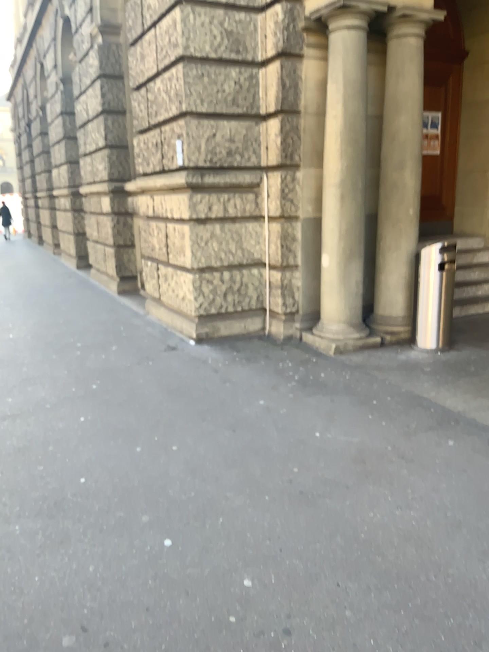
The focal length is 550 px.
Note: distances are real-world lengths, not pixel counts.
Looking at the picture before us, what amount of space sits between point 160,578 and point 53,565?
1.58 ft

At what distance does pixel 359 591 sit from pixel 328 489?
0.77m

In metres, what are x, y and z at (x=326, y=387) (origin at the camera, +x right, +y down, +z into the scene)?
(0.67, 0.56, 4.46)

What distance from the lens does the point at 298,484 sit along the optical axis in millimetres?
2988

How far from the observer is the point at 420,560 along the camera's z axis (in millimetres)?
2346

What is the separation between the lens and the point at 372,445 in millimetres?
3418

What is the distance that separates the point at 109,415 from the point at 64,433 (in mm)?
377

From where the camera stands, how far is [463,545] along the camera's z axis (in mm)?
2439

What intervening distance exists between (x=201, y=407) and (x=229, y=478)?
108 cm

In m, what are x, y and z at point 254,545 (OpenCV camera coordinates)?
(0.05, 1.02, 2.47)

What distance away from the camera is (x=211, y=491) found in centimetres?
292

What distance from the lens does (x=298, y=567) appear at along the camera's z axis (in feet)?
7.59

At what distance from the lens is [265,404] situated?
13.5 feet

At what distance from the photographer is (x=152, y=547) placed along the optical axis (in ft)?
8.06

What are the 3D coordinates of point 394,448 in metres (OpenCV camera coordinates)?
(0.94, 0.80, 3.37)

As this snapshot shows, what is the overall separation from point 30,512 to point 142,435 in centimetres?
98

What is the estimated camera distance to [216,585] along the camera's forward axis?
7.26 ft
